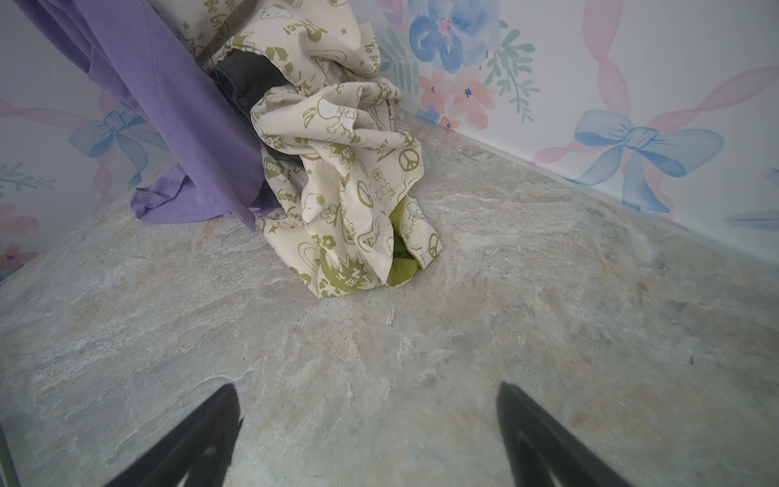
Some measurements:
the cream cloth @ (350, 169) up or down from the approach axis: up
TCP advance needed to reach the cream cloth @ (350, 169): 9.0 in
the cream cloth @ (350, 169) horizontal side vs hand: left
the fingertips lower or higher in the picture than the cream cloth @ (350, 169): lower
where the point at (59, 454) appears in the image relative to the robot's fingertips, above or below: below
